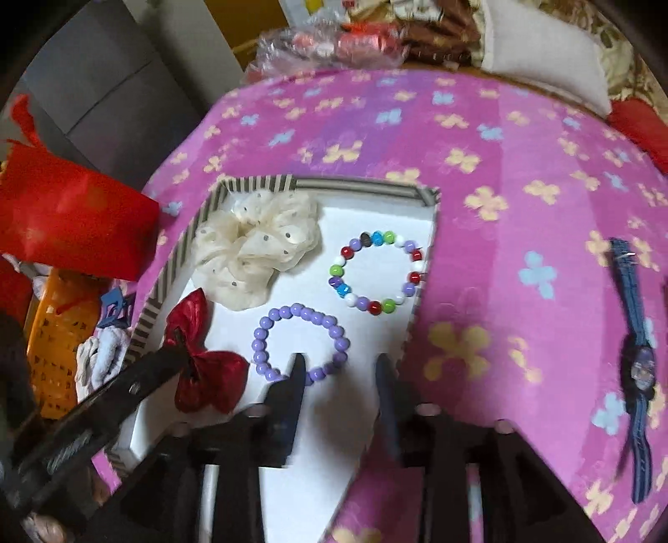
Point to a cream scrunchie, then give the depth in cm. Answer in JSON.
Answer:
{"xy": [254, 246], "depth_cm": 18.7}

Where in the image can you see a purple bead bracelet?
(300, 313)

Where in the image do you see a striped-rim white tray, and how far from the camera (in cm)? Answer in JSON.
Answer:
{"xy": [359, 183], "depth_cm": 18.9}

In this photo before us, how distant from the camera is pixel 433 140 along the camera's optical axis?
0.786ft

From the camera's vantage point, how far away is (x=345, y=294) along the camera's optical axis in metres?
0.181

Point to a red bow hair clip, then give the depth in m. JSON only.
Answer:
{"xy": [200, 368], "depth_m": 0.177}

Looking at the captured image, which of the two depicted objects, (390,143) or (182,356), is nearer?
(182,356)

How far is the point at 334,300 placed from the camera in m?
0.186

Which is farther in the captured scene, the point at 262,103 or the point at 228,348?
the point at 262,103

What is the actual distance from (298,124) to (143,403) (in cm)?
42.4

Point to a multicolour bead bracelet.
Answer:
[376,271]

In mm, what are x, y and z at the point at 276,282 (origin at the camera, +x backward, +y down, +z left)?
(-207, -12, 49)

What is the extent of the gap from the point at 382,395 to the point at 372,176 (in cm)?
21.4

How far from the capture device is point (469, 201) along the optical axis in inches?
7.69

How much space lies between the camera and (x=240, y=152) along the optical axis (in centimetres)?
33.4

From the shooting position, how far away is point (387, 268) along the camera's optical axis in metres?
0.185

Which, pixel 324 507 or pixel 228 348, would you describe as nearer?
pixel 324 507

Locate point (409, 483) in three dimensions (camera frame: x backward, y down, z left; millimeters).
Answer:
(-125, 117, -46)

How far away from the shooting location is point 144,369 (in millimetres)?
114

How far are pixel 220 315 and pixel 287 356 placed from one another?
0.079 meters

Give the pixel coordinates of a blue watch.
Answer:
(638, 359)

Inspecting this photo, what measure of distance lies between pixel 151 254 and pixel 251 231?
0.209 meters

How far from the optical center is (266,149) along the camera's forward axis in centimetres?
31.6
